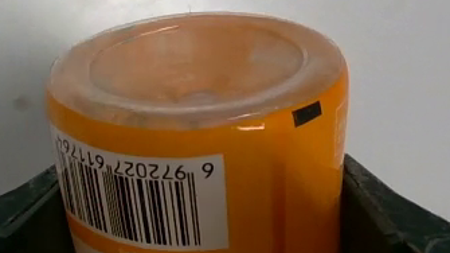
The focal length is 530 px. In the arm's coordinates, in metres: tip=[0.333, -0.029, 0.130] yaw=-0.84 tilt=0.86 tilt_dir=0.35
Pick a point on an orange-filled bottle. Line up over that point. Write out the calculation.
Orange-filled bottle: pixel (203, 179)
Where the gripper would land: (214, 162)
Gap right in the image ~ -0.024 m
Gap up in the image ~ 0.011 m (as if seen from straight overhead; perspective puts the point's pixel below the landing spot)
Image right, in the arm's axes = (cos(yaw), sin(yaw)) = (cos(-0.84), sin(-0.84)) = (0.667, -0.745)
Image up, in the arm's axes = (-sin(yaw), cos(yaw)) = (0.745, 0.667)
Move = gap right * image right + gap up * image up = -0.024 * (0.667, -0.745) + 0.011 * (0.745, 0.667) = (-0.008, 0.025) m
Goal = tip + move = (0.333, -0.029) + (-0.008, 0.025) = (0.325, -0.004) m
Distance to move = sqrt((-0.008)**2 + 0.025**2) = 0.026 m
Lined up to begin with (within 0.02 m)? 0.026 >= 0.02, so no
